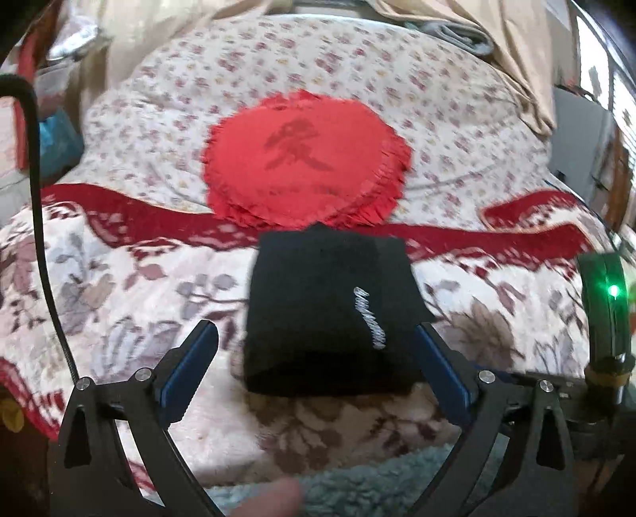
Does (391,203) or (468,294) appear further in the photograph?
(391,203)

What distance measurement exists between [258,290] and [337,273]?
3.15 inches

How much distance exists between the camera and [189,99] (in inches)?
19.64

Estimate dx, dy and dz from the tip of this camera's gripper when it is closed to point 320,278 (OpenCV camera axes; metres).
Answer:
(0.005, -0.017, 0.108)

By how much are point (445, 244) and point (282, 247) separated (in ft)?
0.91

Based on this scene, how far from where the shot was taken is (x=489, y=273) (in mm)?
311

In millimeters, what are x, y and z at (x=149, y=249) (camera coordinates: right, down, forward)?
(-285, -18, 352)

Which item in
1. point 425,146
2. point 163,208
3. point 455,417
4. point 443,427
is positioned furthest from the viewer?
point 425,146

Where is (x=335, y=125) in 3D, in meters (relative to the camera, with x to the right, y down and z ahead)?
(0.041, -0.264, 0.428)

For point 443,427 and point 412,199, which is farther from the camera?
point 412,199

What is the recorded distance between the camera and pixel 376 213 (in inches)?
17.85

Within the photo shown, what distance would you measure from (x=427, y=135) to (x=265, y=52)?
489mm

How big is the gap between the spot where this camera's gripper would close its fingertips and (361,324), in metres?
0.08

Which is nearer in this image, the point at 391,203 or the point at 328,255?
the point at 328,255

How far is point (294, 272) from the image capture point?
0.25 m

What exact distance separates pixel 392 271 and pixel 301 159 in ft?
0.88

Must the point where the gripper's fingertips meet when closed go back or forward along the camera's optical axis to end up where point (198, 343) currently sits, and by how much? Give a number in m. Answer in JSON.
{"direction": "back", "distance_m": 0.038}

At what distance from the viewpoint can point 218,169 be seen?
1.373 ft

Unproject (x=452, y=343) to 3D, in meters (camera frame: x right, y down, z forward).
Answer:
(0.150, 0.090, 0.226)

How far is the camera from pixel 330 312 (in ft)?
0.69

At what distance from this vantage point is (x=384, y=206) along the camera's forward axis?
457 mm

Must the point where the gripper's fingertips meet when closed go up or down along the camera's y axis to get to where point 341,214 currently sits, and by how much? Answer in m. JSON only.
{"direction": "up", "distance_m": 0.115}

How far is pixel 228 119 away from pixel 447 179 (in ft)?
1.84

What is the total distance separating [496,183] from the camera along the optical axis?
0.56 meters

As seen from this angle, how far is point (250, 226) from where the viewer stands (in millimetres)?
396

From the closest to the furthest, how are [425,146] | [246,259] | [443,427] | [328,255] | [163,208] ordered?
[443,427], [328,255], [246,259], [163,208], [425,146]

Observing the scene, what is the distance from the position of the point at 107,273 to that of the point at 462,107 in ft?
3.09
